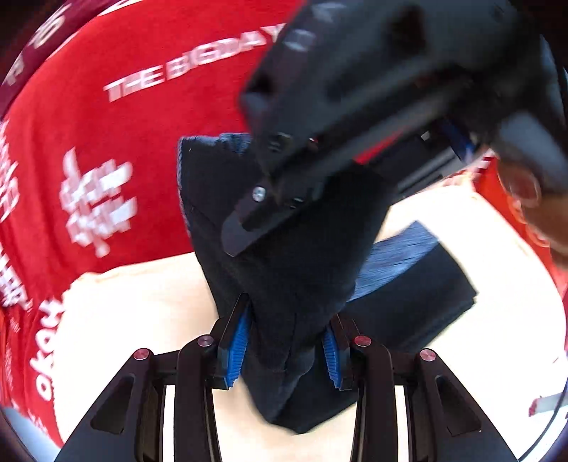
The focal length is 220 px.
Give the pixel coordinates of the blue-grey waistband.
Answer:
(398, 263)

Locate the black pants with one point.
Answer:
[298,270]

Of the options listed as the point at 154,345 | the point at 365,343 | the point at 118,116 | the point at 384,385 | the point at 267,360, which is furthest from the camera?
the point at 154,345

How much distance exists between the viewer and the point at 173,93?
0.220 m

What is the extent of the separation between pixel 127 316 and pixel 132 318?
0.041 feet

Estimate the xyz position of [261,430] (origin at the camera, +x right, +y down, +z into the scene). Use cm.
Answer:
(-2.9, 23.4, 19.6)

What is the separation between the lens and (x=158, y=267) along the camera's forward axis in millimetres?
361

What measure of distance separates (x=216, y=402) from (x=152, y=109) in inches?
16.02

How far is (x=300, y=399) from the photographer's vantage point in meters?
0.208

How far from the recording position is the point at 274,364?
0.390 ft

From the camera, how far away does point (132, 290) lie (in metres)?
0.345

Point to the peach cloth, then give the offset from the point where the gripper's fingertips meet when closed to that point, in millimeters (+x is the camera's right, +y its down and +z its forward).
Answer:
[142,306], offset (-261, 82, 197)

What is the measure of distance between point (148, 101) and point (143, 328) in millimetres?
362

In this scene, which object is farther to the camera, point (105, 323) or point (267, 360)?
point (105, 323)

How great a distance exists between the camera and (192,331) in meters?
0.303

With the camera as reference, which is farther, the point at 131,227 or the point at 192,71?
the point at 131,227

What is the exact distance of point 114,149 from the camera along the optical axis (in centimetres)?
23.1

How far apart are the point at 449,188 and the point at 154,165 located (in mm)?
665

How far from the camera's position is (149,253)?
1.111 ft

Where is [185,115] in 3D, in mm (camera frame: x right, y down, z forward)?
(-139, -178, 246)
